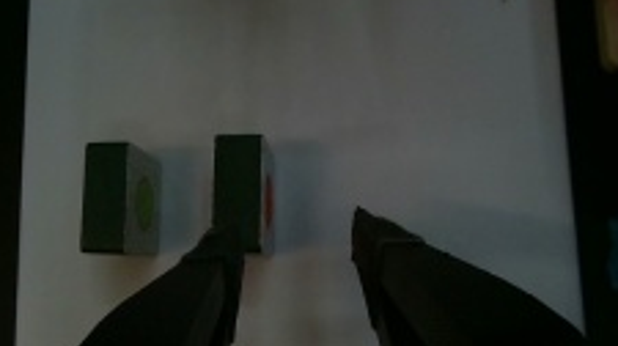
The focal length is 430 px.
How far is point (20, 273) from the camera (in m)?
0.224
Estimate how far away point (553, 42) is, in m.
0.205
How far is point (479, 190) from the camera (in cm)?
20.1
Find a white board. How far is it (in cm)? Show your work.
Pixel: (309, 28)
Opposite edges: (23, 186), (569, 186)
Span in the image = 569 - 23 = 546 px
Physical span ≈ 27.4 cm
Depth = focal length * physical span / span in the image = 430 * 27.4 / 546 = 21.6 cm
